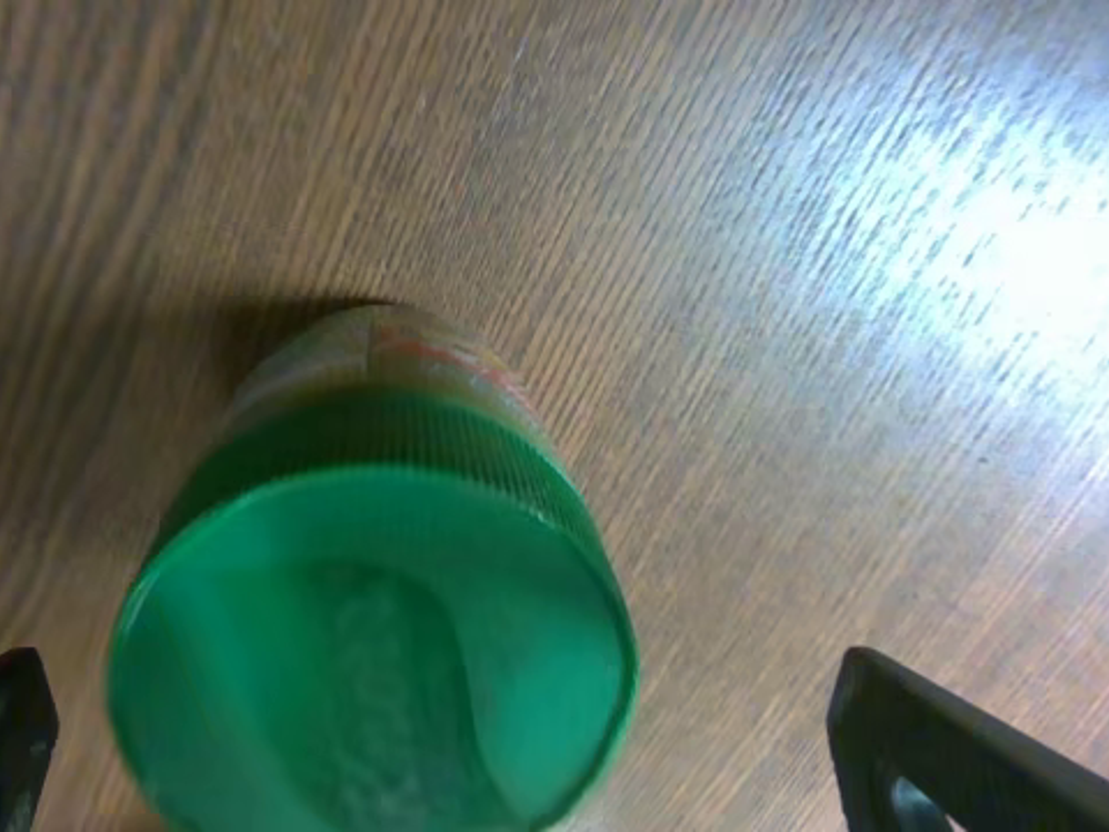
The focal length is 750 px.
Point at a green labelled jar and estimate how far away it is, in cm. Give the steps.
Pixel: (370, 673)
Opposite edges: (144, 568), (608, 568)
Span in the image = 608 - 144 = 464 px
Real span ≈ 5.3 cm
Depth = focal length × real span / span in the image = 750 × 5.3 / 464 = 8.6 cm
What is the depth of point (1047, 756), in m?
0.066
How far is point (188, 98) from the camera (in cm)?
14.2
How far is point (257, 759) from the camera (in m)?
0.094
